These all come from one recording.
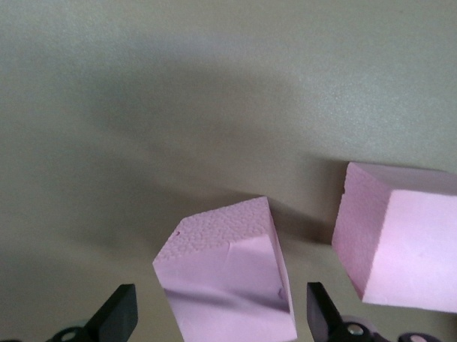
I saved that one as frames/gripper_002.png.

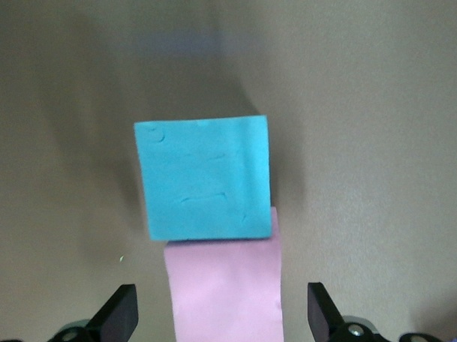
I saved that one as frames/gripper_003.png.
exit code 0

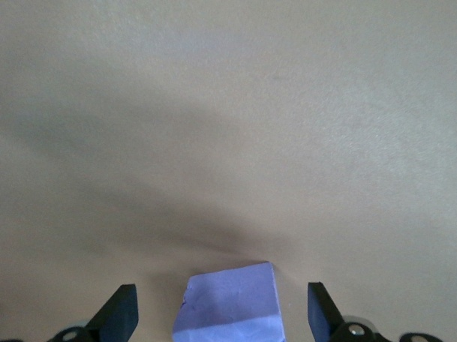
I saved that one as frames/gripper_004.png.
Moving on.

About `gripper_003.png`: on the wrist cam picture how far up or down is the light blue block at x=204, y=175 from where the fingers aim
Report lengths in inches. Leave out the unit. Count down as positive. -2.6
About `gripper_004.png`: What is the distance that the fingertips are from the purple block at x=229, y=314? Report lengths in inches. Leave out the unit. 0.6
